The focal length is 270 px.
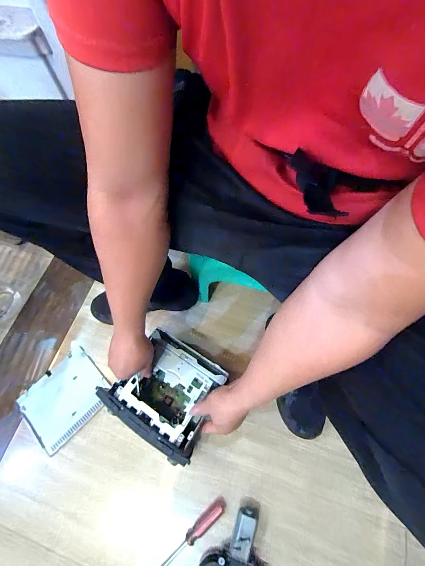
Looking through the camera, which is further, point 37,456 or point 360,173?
point 37,456

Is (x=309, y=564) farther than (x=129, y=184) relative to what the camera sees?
Yes

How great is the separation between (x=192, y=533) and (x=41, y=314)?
595 mm

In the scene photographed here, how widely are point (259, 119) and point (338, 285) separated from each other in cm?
16.5

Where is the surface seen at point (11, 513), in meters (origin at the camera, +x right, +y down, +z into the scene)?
(-0.400, 0.460, 0.535)

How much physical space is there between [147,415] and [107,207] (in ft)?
1.244

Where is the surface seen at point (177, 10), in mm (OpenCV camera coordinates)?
(-23, -184, 181)

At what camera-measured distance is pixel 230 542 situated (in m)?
0.487

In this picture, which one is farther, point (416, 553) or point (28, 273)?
point (28, 273)

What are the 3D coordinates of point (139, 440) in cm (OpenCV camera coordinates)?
(-15.5, 33.5, 56.9)

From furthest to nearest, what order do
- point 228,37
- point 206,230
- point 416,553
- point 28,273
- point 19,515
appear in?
point 28,273 → point 19,515 → point 416,553 → point 206,230 → point 228,37

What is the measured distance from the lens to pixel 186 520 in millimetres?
516

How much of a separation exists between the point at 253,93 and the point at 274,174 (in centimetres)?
8.5

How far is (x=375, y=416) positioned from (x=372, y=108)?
0.263m

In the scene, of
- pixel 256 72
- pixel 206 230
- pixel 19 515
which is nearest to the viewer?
pixel 256 72

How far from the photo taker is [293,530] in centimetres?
51.1

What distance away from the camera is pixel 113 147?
26.5 cm

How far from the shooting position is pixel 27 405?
2.005 feet

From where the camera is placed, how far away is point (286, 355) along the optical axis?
1.000 ft

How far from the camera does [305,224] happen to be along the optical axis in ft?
0.981

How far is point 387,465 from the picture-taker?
0.247 meters

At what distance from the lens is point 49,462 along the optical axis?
1.836 feet

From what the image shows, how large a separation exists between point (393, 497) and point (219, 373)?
1.019ft
